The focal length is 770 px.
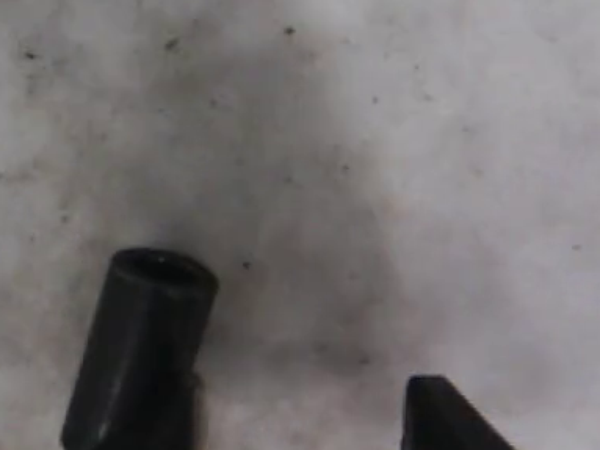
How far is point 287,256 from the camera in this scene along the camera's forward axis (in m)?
0.13

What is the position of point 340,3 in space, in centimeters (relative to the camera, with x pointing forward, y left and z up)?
(12.1, -0.6, 3.5)

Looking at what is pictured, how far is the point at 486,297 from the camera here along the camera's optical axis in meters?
0.13

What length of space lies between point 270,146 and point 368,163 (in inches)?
0.65

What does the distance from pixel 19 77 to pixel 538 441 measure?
4.24 inches

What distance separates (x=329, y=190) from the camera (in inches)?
5.05

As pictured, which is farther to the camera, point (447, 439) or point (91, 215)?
point (91, 215)

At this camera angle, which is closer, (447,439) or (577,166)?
(447,439)

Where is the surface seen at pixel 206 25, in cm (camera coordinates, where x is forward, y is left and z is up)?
(12.3, 1.5, 3.2)

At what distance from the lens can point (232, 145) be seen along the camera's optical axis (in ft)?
0.42

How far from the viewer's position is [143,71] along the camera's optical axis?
125 millimetres

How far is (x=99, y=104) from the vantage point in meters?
0.13

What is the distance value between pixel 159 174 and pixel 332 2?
40mm

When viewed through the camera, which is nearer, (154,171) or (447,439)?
(447,439)

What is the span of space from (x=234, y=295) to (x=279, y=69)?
1.55 inches

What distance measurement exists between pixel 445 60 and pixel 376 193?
2.4 cm

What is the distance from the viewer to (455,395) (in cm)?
10.7

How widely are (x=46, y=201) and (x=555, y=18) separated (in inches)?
3.47

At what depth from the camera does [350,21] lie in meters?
0.12

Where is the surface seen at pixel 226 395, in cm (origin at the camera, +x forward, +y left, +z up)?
(13.8, 1.3, -3.0)

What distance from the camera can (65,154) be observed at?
0.425ft
